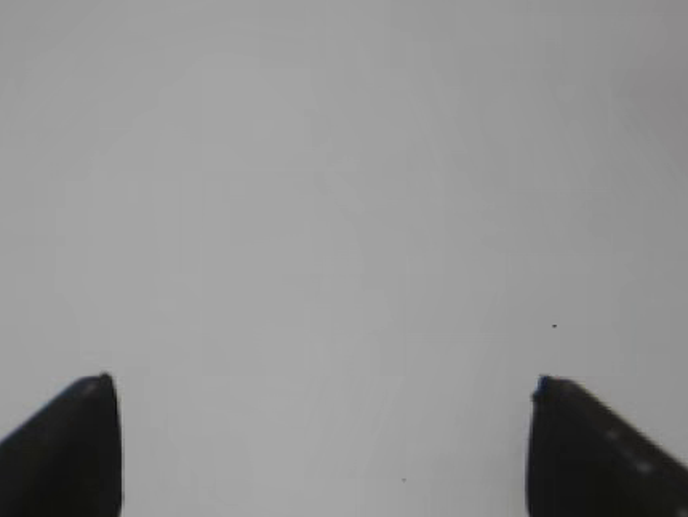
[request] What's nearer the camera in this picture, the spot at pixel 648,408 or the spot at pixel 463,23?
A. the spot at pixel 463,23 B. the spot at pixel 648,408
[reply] B
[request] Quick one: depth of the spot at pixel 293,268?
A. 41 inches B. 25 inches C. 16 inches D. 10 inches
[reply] C
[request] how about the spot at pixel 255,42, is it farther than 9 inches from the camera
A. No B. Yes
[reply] B
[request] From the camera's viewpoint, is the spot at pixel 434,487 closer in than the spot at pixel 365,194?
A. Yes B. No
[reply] A
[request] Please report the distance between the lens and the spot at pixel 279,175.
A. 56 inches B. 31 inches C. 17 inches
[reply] C
